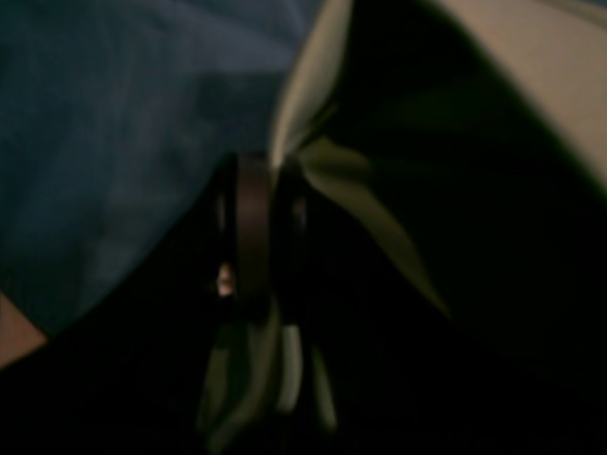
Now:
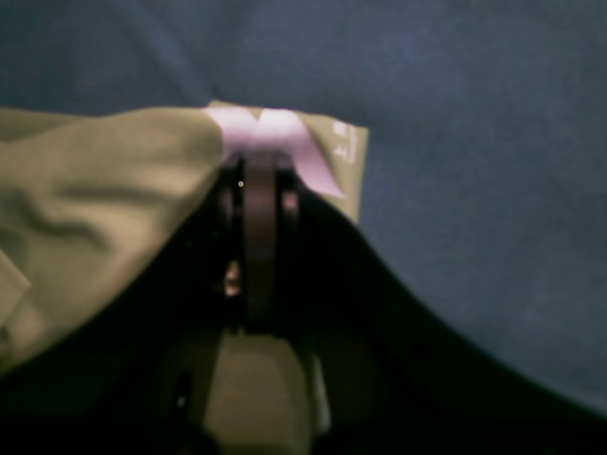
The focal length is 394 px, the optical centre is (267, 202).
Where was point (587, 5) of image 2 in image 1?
out of view
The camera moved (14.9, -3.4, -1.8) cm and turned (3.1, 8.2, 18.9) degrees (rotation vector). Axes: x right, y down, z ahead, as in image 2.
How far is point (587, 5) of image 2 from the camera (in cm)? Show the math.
Match in image 1: out of view, so can't triangulate
Estimated depth ≈ 10.6 cm
